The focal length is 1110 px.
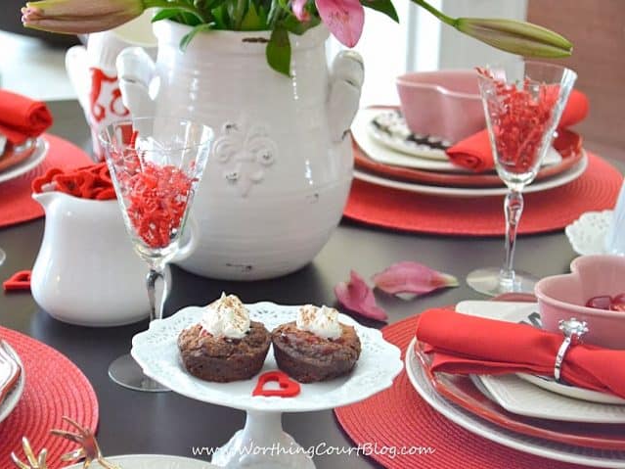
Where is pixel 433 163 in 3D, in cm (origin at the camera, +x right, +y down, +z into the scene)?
(16, -9, 146)

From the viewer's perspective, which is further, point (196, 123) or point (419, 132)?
point (419, 132)

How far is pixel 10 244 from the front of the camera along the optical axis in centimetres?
129

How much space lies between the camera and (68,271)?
1081mm

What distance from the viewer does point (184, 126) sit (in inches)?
41.7

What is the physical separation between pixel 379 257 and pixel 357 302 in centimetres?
15

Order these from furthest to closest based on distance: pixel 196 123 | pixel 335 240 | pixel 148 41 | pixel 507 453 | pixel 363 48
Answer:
pixel 363 48
pixel 148 41
pixel 335 240
pixel 196 123
pixel 507 453

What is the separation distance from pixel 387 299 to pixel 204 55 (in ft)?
1.03

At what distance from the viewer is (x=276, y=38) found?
3.62 feet

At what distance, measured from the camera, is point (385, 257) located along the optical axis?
1.27m

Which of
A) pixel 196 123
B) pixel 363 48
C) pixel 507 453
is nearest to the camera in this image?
pixel 507 453

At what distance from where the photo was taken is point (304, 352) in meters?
0.83

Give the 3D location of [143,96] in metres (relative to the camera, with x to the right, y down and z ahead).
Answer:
(-0.17, -0.14, 1.14)

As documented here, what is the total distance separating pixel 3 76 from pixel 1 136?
2.93 m

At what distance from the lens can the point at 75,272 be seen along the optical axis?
108 cm

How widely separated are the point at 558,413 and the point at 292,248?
409 mm

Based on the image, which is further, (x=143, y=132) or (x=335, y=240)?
(x=335, y=240)

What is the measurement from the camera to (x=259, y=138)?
112 centimetres

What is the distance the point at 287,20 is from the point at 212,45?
80mm

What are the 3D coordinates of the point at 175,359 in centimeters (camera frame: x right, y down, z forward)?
(-10, 9, 83)

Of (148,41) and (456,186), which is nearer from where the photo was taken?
(456,186)

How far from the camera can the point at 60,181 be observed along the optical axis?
3.64ft

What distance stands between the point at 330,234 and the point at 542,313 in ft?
1.05
